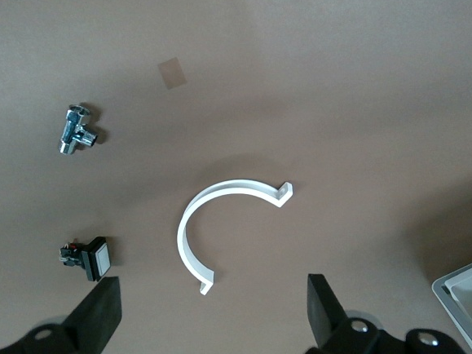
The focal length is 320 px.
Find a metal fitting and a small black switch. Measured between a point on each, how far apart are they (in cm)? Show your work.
Metal fitting: at (77, 128), depth ≈ 35.8 cm
Small black switch: at (86, 258), depth ≈ 40.7 cm
Offset in the image plane ≈ 16.3 cm
Depth offset = 40.7 - 35.8 = 4.9 cm
Distance = √(offset in the image plane² + depth offset²) = √(16.3² + 4.9²) = 17.0 cm
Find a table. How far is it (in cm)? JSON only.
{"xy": [214, 314], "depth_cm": 48.1}
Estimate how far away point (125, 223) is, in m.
0.422
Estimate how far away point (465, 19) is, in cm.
32.8
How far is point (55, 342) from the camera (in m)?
0.098
